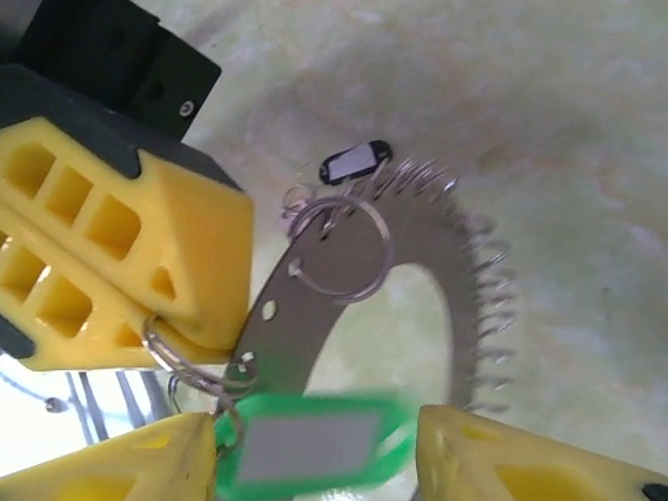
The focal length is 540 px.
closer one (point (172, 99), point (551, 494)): point (551, 494)
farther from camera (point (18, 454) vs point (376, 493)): point (18, 454)
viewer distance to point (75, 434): 364 millimeters
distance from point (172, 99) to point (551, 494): 137 millimeters
